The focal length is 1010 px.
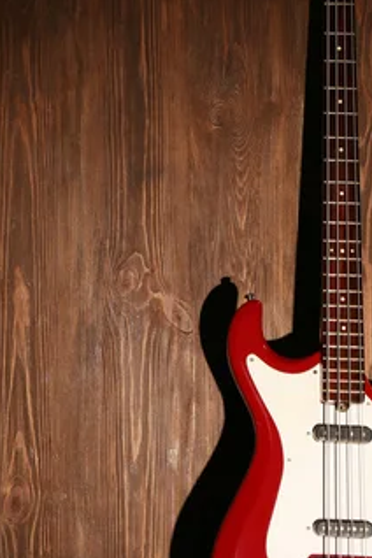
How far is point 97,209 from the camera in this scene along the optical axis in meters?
1.71

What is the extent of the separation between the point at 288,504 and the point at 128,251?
48 centimetres

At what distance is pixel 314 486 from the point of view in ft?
5.14

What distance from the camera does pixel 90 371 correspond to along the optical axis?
67.4 inches

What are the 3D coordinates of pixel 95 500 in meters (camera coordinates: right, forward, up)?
(-0.15, 1.72, -0.37)

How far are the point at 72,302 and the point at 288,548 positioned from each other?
524mm

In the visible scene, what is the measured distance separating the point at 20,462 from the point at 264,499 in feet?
1.39

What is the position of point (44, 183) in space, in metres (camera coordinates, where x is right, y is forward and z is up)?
(-0.24, 1.70, 0.16)

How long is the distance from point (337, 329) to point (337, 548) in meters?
0.33

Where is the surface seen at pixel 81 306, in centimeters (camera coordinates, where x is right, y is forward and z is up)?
(-18, 171, -5)

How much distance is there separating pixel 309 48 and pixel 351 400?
60 cm

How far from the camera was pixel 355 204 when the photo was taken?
163cm

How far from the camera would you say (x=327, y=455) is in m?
1.57

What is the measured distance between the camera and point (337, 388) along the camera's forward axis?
1.57m

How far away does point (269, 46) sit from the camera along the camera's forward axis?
1717mm

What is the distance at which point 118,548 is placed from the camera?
5.64ft

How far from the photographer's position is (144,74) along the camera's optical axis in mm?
1707

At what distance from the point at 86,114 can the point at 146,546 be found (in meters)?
0.73
